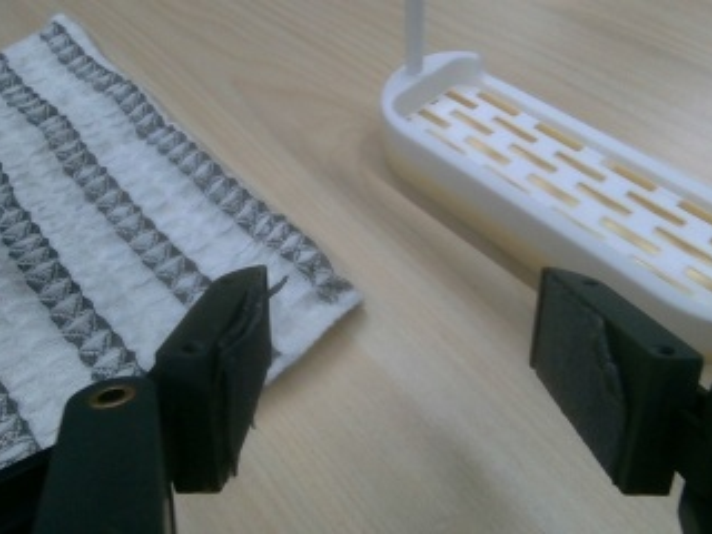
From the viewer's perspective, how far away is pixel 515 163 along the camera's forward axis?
0.631 feet

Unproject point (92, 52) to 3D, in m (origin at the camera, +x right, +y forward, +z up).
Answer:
(-0.146, 0.265, 0.119)

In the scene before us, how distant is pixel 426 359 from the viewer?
0.513 feet

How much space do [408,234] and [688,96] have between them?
0.16 metres

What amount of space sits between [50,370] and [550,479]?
15.8cm

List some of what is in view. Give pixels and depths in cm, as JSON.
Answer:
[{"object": "cloth", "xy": [54, 234], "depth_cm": 19.0}, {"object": "white slotted rack", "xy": [599, 210], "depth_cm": 17.5}]

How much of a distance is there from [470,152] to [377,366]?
9.7 centimetres

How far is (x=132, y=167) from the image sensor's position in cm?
20.8

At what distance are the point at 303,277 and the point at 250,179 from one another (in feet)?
0.22

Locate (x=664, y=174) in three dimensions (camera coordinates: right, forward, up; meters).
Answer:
(0.116, 0.180, 0.035)

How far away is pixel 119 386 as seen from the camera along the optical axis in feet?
0.22

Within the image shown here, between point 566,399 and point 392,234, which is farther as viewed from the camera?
point 392,234

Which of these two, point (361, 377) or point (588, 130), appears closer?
point (361, 377)

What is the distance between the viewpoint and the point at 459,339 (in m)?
0.16

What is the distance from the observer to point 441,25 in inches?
10.55

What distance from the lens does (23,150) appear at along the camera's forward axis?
21.9cm

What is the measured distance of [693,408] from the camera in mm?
69

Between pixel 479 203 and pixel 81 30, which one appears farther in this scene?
pixel 81 30
